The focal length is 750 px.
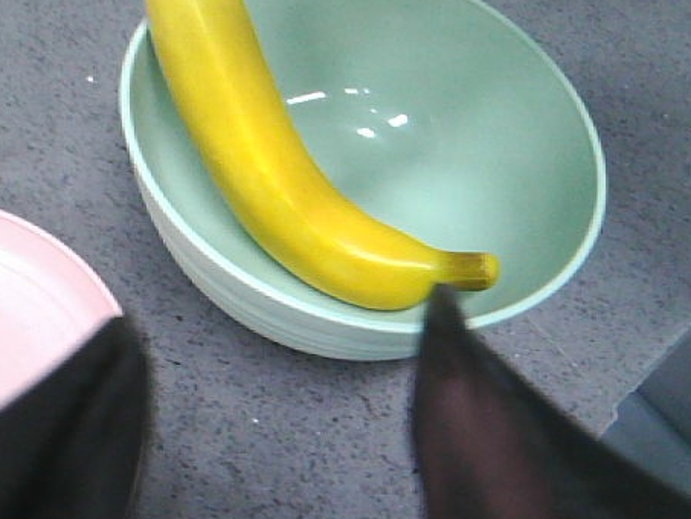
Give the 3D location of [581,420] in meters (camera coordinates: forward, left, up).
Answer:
(0.360, -0.108, -0.073)

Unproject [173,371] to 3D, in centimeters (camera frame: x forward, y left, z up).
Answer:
(31.8, 7.3, -4.7)

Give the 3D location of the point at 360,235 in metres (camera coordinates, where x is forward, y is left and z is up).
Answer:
(0.303, -0.006, 0.010)

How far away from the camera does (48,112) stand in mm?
373

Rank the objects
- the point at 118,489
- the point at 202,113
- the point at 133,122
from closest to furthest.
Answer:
the point at 118,489 → the point at 133,122 → the point at 202,113

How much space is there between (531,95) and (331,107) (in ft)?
0.34

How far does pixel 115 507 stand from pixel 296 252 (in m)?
0.20

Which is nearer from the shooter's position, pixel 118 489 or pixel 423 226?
pixel 118 489

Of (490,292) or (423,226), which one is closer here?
(490,292)

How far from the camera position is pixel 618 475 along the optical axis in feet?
0.27

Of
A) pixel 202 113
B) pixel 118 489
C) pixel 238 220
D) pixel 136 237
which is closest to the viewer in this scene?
pixel 118 489

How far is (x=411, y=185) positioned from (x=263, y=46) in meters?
0.10

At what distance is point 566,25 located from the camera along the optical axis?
52.5cm

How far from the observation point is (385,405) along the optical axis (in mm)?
336

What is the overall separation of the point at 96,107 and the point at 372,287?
18.5cm

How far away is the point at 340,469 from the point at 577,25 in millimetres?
366

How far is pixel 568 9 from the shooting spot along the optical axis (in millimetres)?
536

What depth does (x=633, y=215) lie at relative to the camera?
1.444 feet

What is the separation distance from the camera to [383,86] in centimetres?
38.6

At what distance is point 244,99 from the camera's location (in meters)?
0.29

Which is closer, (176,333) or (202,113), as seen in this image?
(202,113)

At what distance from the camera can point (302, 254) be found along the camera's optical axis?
0.30 m

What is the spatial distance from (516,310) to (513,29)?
0.15 metres
